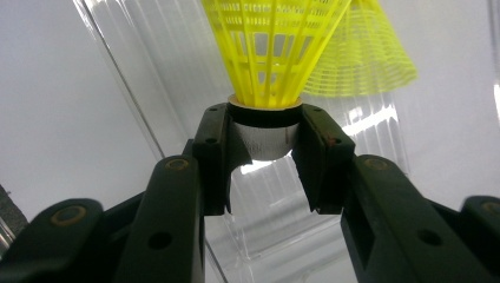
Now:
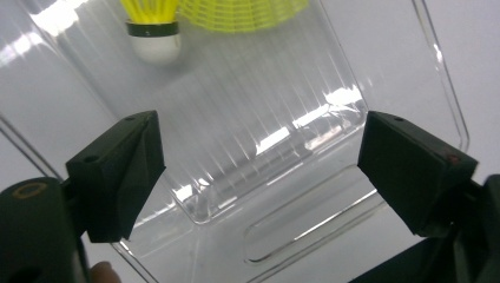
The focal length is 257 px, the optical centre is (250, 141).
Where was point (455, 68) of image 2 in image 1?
[480, 151]
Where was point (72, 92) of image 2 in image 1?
[160, 123]
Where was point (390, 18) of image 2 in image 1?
[438, 103]
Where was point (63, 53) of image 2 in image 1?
[162, 87]
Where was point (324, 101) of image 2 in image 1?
hidden
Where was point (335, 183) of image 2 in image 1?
hidden
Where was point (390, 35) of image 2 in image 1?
[436, 117]
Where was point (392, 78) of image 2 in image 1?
[430, 152]
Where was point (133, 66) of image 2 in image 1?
hidden
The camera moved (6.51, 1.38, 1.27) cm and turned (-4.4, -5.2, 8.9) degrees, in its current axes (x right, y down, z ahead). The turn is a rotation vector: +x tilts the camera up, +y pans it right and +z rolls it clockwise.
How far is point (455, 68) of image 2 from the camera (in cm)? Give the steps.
Same point in image 1: (480, 151)
Lens distortion: small
With the camera's turn undone = (480, 151) rotated by (4.4, 5.2, -8.9) degrees = (524, 90)
Parallax in x = 524 − 455 = 69 px
Pixels from centre = 524 − 250 = 274 px
Depth = (focal length × move right − pixels from centre × move ahead) ÷ parallax = (257 × 6.51 − 274 × 1.27) ÷ 69 = (1673.07 − 347.98) ÷ 69 = 1325.09 ÷ 69 = 19.2 cm
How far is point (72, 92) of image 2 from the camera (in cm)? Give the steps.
Same point in image 1: (160, 123)
Lens distortion: small
With the camera's turn undone = (160, 123) rotated by (4.4, 5.2, -8.9) degrees = (182, 116)
Parallax in x = 182 − 72 = 110 px
Pixels from centre = 182 − 250 = -68 px
Depth = (focal length × move right − pixels from centre × move ahead) ÷ parallax = (257 × 6.51 − (-68) × 1.27) ÷ 110 = (1673.07 − (-86.36)) ÷ 110 = 1759.43 ÷ 110 = 16.0 cm
